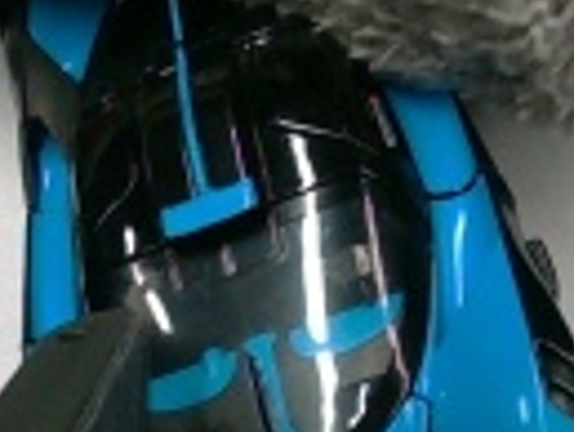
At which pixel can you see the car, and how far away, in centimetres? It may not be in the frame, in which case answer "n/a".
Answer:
(313, 362), 9.1 cm
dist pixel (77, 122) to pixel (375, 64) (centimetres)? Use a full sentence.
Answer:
The segment joining pixel (77, 122) and pixel (375, 64) has a length of 3.7 cm.
